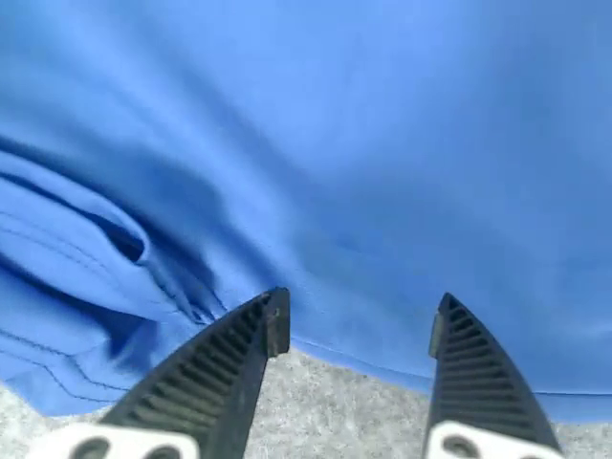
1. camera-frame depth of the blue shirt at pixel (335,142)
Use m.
0.136
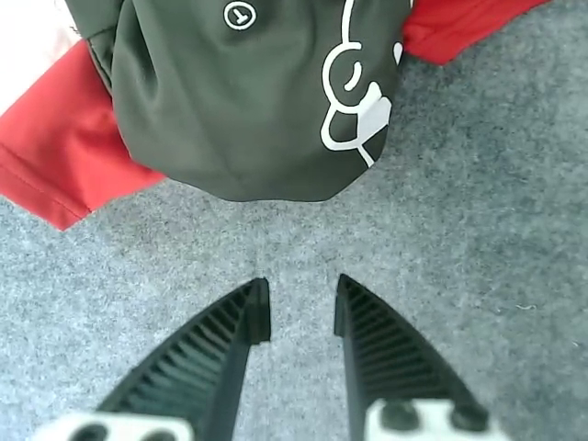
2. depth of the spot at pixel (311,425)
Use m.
0.242
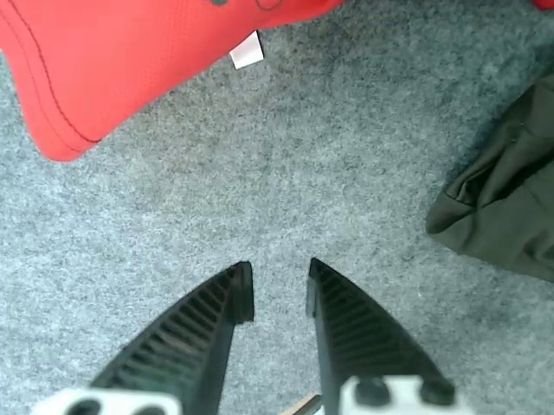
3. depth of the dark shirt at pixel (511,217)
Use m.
0.190
